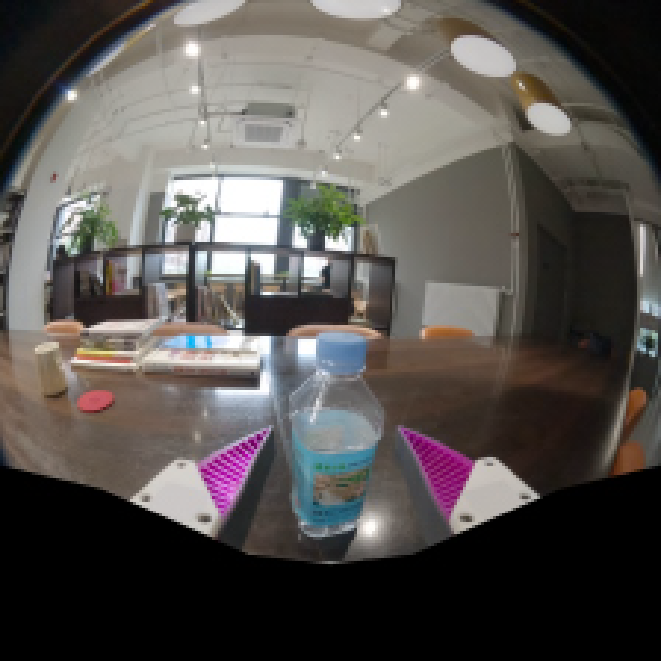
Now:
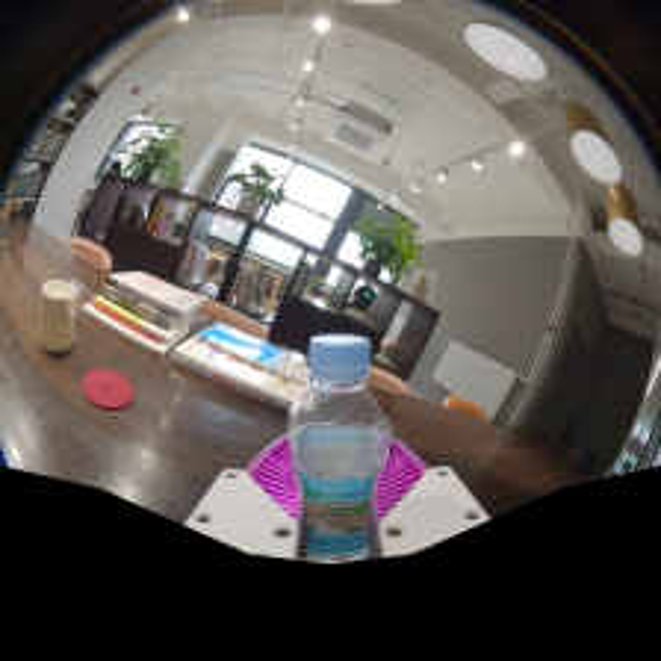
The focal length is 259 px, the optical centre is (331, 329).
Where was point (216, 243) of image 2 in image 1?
[175, 280]
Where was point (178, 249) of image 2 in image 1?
[139, 296]
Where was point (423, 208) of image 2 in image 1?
[355, 171]
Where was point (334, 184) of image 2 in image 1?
[265, 182]
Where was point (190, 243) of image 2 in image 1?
[147, 287]
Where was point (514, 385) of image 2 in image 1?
[501, 300]
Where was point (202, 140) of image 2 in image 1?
[128, 193]
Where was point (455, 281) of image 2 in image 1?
[410, 227]
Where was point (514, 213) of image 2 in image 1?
[441, 143]
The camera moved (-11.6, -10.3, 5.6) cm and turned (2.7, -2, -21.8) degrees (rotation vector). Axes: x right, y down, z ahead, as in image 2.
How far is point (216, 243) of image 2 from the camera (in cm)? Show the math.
In image 1: (175, 280)
Lens distortion: too large to triangulate
Depth by eye ~ 541.0 cm
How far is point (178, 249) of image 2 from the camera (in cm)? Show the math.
In image 1: (139, 296)
Lens distortion: too large to triangulate
Depth by eye ~ 138.0 cm
